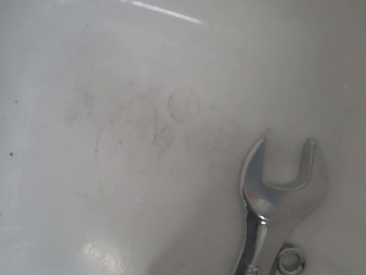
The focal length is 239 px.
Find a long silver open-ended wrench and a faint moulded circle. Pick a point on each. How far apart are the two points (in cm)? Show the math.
Long silver open-ended wrench: pixel (277, 206), depth ≈ 9.8 cm
Faint moulded circle: pixel (183, 104), depth ≈ 8.9 cm
Offset in the image plane ≈ 5.3 cm
Depth offset = 9.8 - 8.9 = 0.9 cm
Total distance = √(offset in the image plane² + depth offset²) = √(5.3² + 0.9²) = 5.4 cm
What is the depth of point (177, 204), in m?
0.10
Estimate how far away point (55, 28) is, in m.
0.08
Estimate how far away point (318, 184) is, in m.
0.10
